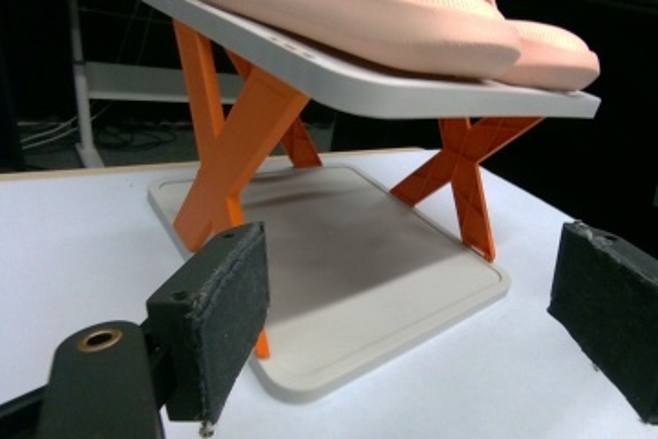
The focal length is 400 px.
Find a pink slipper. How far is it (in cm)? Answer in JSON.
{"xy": [558, 64], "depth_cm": 21.7}
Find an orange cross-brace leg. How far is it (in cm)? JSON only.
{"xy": [472, 141], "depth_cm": 36.9}
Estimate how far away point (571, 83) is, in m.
0.230
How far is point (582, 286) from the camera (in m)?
0.088
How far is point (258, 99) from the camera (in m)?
0.182
